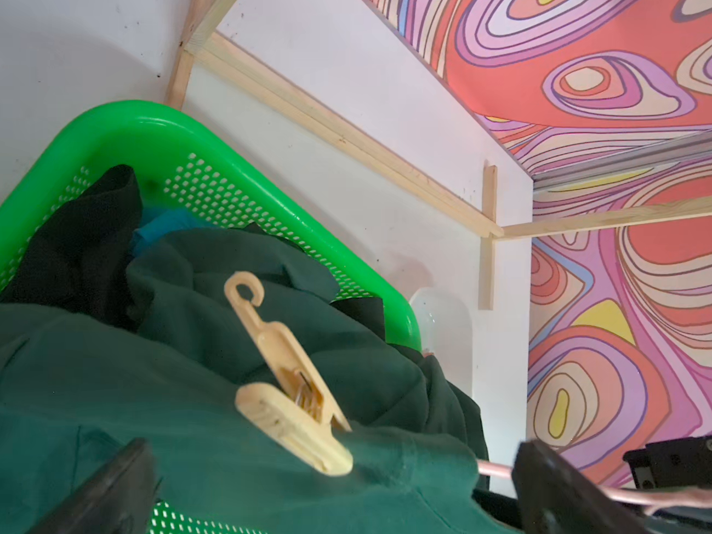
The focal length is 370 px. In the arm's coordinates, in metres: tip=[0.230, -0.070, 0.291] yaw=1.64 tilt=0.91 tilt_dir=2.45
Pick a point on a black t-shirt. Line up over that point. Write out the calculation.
Black t-shirt: at (75, 253)
Going straight down, the gripper lands at: (108, 357)
Offset right in the image ≈ -0.035 m
Offset up in the image ≈ 0.071 m
Image right, in the arm's axes = (cos(yaw), sin(yaw)) = (cos(1.64), sin(1.64)) = (-0.069, 0.998)
Image up, in the arm's axes = (-sin(yaw), cos(yaw)) = (-0.998, -0.069)
Move = offset right × image right + offset up × image up = -0.035 × (-0.069, 0.998) + 0.071 × (-0.998, -0.069) = (-0.068, -0.040) m
Target = tip + move = (0.230, -0.070) + (-0.068, -0.040) = (0.162, -0.110) m
Distance to move = √((-0.068)² + (-0.040)²) = 0.079 m
Lined up already (within 0.02 m)? 0.079 ≥ 0.02, so no
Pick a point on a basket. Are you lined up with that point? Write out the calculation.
Basket: at (120, 122)
Going straight down, the gripper lands at: (108, 357)
Offset right in the image ≈ -0.020 m (as if seen from straight overhead; perspective puts the point's pixel right of the landing spot)
Offset up in the image ≈ 0.149 m
Image right, in the arm's axes = (cos(yaw), sin(yaw)) = (cos(1.64), sin(1.64)) = (-0.069, 0.998)
Image up, in the arm's axes = (-sin(yaw), cos(yaw)) = (-0.998, -0.069)
Move = offset right × image right + offset up × image up = -0.020 × (-0.069, 0.998) + 0.149 × (-0.998, -0.069) = (-0.147, -0.030) m
Target = tip + move = (0.230, -0.070) + (-0.147, -0.030) = (0.083, -0.100) m
Distance to move = √((-0.147)² + (-0.030)²) = 0.150 m
Lined up (within 0.02 m)? 0.150 ≥ 0.02, so no
